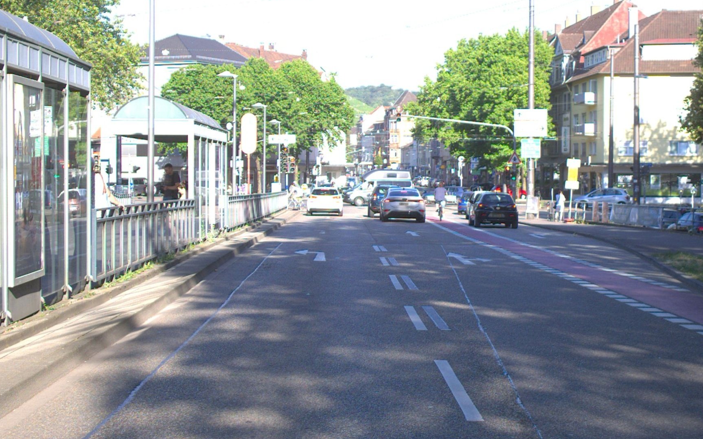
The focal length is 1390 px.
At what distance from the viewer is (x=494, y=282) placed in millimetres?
21979

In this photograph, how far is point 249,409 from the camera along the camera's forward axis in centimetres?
958

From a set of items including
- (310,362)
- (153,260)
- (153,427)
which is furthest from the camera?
(153,260)

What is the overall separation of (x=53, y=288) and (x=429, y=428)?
5851 millimetres

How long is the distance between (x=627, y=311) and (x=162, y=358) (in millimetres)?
7436

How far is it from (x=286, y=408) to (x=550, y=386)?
7.61 feet

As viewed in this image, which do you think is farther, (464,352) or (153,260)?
(153,260)

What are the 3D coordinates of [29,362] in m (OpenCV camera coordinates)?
(-2.45, 1.08, 10.63)

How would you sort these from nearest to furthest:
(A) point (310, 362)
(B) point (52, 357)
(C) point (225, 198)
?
(B) point (52, 357) → (A) point (310, 362) → (C) point (225, 198)

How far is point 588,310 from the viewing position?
17424 mm

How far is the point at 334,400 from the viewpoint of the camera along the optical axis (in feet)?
32.8

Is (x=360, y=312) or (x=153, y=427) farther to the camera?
(x=360, y=312)

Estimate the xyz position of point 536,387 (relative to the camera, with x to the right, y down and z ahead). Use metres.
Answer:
(1.44, 1.30, 10.84)

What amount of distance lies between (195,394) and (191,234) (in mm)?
15210

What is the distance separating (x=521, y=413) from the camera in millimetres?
9542

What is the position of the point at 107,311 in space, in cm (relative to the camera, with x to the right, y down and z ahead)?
(-262, 98, 1492)

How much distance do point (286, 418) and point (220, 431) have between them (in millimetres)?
622

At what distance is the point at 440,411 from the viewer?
9658 mm

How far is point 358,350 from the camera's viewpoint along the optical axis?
13.0 meters

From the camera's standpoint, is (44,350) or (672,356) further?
(672,356)

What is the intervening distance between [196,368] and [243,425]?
2.79m

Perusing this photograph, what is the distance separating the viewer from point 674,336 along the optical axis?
14693mm

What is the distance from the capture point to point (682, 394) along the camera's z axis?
34.4 ft
